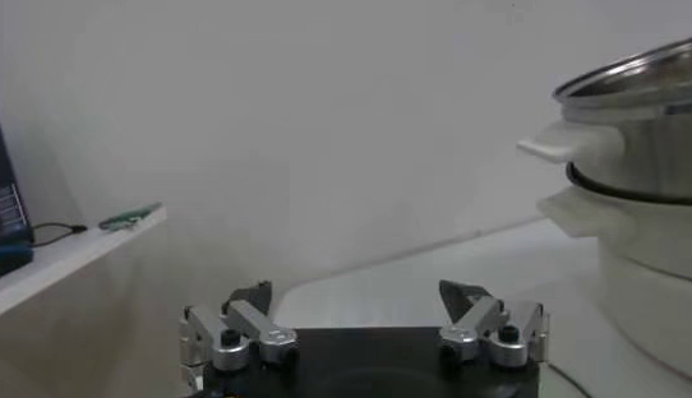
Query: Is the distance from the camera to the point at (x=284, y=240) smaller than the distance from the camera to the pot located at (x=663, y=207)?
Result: No
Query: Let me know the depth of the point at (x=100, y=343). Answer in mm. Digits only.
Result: 846
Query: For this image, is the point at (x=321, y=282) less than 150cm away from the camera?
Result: Yes
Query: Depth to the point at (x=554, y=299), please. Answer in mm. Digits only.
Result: 461
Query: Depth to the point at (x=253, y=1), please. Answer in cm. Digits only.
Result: 64.9
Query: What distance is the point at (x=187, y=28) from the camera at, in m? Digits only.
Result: 0.672
